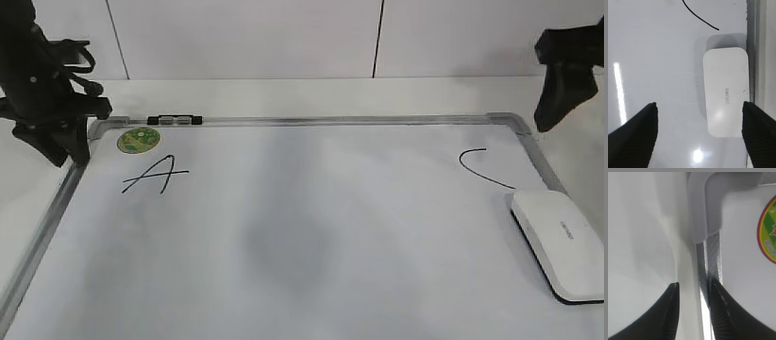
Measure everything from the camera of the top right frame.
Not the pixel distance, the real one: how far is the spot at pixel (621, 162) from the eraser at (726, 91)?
18.4 centimeters

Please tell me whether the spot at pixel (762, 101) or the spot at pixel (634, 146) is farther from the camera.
the spot at pixel (762, 101)

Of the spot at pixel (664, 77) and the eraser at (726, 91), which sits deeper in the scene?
the spot at pixel (664, 77)

